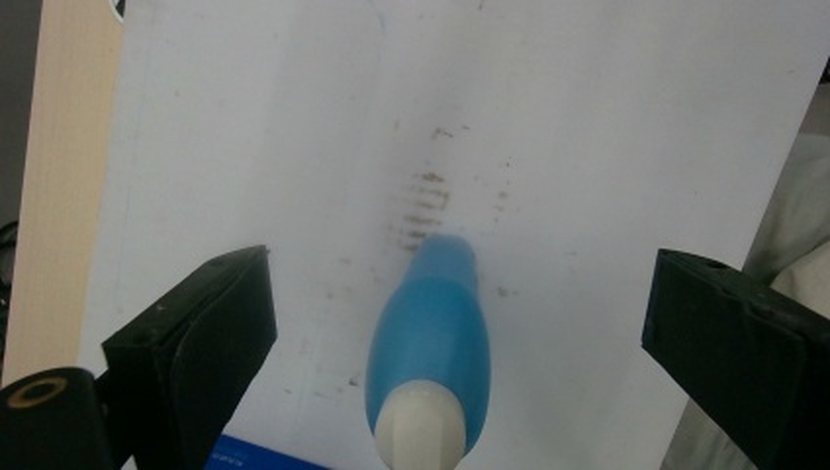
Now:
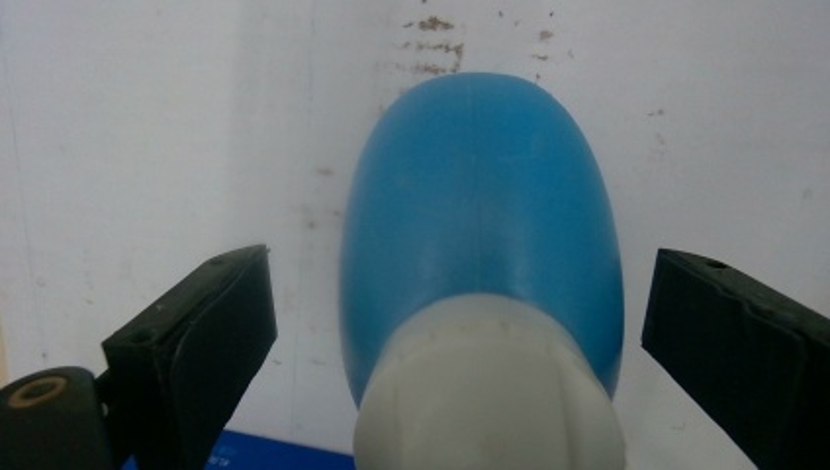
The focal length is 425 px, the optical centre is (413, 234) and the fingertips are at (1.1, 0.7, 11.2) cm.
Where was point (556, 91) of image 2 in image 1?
[506, 231]
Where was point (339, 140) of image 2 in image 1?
[359, 241]
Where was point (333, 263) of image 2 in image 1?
[341, 324]
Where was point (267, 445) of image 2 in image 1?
[271, 456]
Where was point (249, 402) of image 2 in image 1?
[261, 419]
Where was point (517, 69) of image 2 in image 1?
[483, 212]
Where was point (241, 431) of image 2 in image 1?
[250, 442]
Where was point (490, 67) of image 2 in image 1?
[466, 209]
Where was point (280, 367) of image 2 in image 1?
[290, 395]
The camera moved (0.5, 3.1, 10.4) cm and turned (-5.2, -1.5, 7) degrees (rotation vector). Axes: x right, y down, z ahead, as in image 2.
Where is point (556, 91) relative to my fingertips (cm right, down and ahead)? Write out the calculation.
Same point in image 1: (506, 231)
Lens distortion: small
With the camera's turn undone = (506, 231) rotated by (5.2, 1.5, -7) degrees = (515, 180)
Parallax in y = 180 − 91 = 89 px
Pixels from centre = 180 − 234 = -54 px
Depth = (focal length × move down − pixels from centre × move ahead) / parallax = (425 × 3.1 − (-54) × 10.4) / 89 = (1317.5 − (-561.6)) / 89 = 1879.1 / 89 = 21.1 cm
Right of the camera = (x − centre x) × depth / focal length = (556 − 413) × 21.1 / 425 = 7.1 cm
Down from the camera = (y − centre y) × depth / focal length = (91 − 234) × 21.1 / 425 = -7.1 cm
Offset = (right, down, depth) − fingertips = (7.1, -7.1, 21.1) − (1.1, 0.7, 11.2) = (6.0, -7.8, 9.9) cm
Between the fingers? no
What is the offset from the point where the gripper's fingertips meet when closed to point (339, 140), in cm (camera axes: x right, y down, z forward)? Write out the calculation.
Same point in image 1: (359, 241)
Lens distortion: small
With the camera's turn undone = (359, 241) rotated by (5.2, 1.5, -7) degrees = (369, 208)
Parallax in y = 208 − 140 = 68 px
Pixels from centre = 208 − 234 = -26 px
Depth = (focal length × move down − pixels from centre × move ahead) / parallax = (425 × 3.1 − (-26) × 10.4) / 68 = (1317.5 − (-270.4)) / 68 = 1587.9 / 68 = 23.4 cm
Right of the camera = (x − centre x) × depth / focal length = (339 − 413) × 23.4 / 425 = -4.1 cm
Down from the camera = (y − centre y) × depth / focal length = (140 − 234) × 23.4 / 425 = -5.2 cm
Offset = (right, down, depth) − fingertips = (-4.1, -5.2, 23.4) − (1.1, 0.7, 11.2) = (-5.2, -5.9, 12.2) cm
Between the fingers? no
